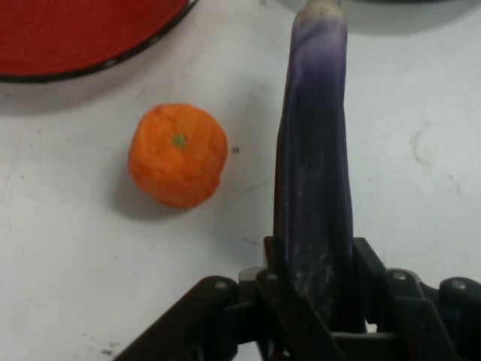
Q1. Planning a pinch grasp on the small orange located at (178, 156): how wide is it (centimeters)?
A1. 5.6 cm

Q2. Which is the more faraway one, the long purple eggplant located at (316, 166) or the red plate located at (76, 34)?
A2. The red plate

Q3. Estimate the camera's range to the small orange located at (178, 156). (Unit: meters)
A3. 0.252 m

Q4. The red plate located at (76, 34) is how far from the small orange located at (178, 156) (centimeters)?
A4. 13.3 cm

